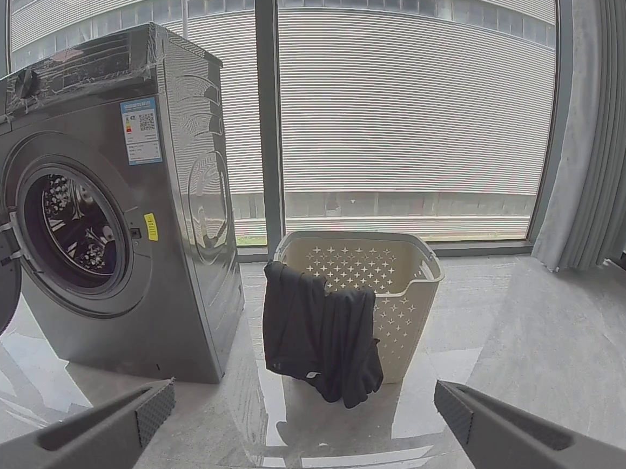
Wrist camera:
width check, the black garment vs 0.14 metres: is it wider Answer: yes
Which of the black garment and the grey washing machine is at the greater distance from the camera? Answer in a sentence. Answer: It would be the black garment.
